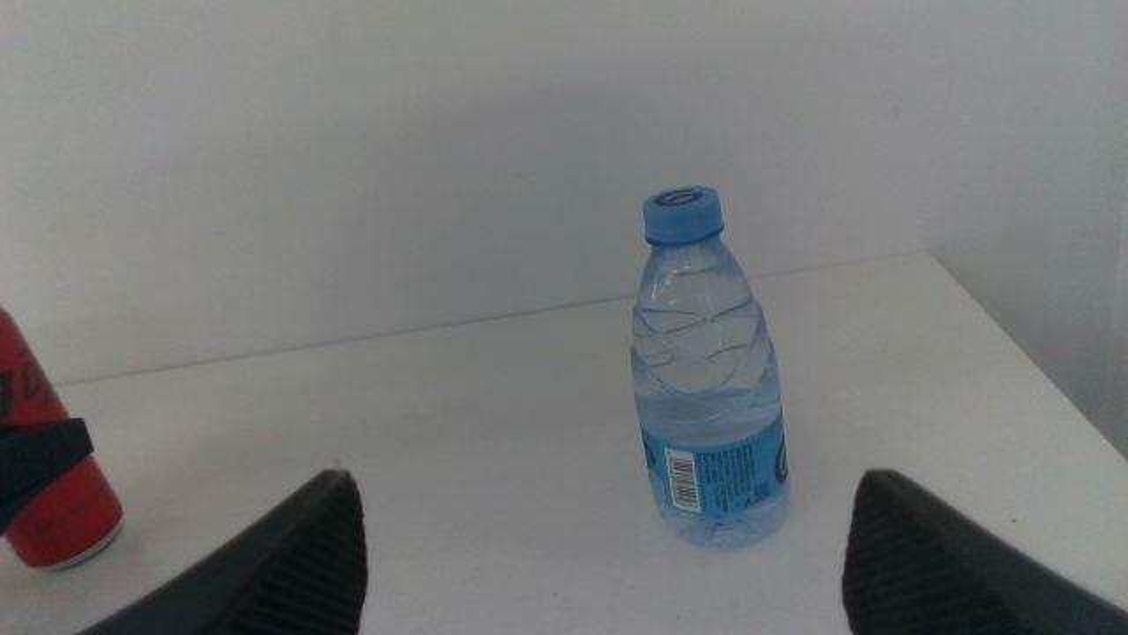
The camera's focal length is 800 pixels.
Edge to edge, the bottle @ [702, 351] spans 6.0 centimetres.
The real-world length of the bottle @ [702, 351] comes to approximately 16.2 centimetres.
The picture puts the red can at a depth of 45.2 centimetres.
